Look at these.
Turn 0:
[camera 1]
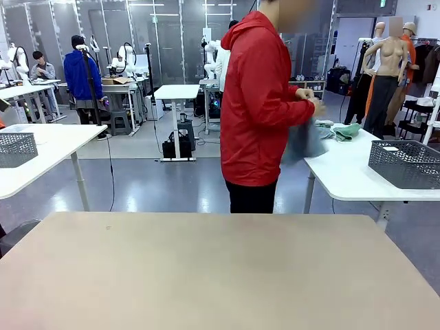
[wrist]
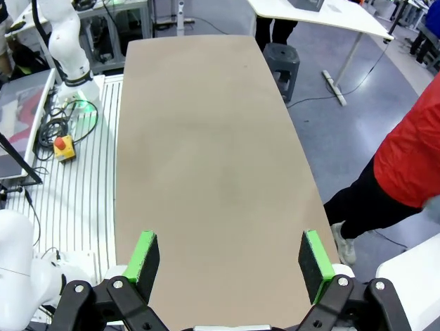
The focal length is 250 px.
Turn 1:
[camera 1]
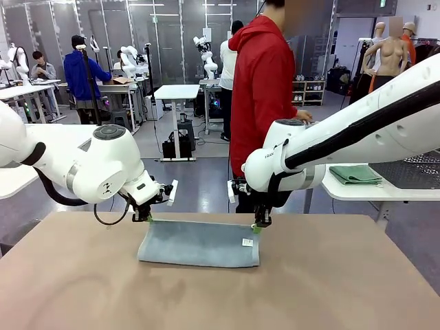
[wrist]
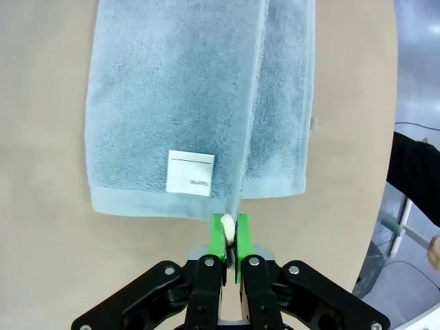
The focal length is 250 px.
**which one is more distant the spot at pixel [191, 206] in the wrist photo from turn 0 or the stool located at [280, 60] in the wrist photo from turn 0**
Farther: the stool located at [280, 60] in the wrist photo from turn 0

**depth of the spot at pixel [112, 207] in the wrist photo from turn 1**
Approximately 19.1 centimetres.

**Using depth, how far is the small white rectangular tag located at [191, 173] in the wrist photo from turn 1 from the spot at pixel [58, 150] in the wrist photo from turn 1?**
I get 11.8 centimetres.

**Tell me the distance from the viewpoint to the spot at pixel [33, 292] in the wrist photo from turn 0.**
The camera is 35.6 centimetres from the spot at pixel [33, 292] in the wrist photo from turn 0.

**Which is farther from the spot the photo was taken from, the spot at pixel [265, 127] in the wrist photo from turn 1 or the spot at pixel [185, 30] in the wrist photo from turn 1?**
The spot at pixel [265, 127] in the wrist photo from turn 1 lies farther out.

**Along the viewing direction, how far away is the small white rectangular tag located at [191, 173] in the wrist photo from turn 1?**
It's about 19.2 centimetres away.

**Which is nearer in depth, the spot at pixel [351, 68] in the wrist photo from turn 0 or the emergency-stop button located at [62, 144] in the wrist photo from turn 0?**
The closer one is the emergency-stop button located at [62, 144] in the wrist photo from turn 0.

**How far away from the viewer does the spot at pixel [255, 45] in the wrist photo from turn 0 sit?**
Roughly 110.4 centimetres from the viewpoint.

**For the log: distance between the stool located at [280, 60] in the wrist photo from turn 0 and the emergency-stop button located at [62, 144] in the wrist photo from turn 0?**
Approximately 165.1 centimetres.

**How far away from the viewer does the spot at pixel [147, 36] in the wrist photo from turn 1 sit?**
16.3 centimetres, roughly.

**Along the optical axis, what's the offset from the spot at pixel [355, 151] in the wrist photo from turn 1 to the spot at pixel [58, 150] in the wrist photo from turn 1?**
That's about -3.8 centimetres.

